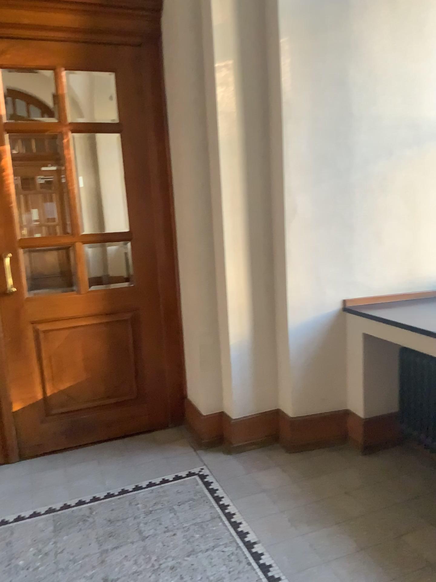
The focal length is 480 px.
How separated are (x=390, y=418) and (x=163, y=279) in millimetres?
1756

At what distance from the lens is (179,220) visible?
10.2 ft

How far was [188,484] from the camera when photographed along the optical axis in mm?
2736

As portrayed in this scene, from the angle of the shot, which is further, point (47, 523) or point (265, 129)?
point (265, 129)

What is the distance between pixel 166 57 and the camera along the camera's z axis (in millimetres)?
3010

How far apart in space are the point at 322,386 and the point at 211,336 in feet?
2.61

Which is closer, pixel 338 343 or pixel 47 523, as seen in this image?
pixel 47 523

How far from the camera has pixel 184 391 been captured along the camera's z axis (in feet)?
11.4

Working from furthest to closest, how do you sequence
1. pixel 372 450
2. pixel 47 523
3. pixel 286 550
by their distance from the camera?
pixel 372 450 > pixel 47 523 > pixel 286 550

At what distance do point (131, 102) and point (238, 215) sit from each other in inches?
41.0

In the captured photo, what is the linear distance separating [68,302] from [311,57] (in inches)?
84.3

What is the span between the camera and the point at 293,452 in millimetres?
3041

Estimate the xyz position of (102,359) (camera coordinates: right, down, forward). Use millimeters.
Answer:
(-794, 515, 3316)

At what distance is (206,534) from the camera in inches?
91.3

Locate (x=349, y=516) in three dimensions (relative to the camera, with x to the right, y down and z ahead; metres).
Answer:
(0.66, 1.15, 2.39)

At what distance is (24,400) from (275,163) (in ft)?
7.22

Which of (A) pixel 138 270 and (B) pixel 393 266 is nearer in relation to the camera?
(B) pixel 393 266

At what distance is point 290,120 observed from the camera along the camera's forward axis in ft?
9.23

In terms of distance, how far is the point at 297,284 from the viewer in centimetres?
298

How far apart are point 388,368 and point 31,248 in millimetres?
2396

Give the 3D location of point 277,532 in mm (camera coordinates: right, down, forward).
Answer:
(288, 1186, 2301)

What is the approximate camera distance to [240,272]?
3025 mm

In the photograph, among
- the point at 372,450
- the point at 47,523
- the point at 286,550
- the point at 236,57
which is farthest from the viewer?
the point at 372,450
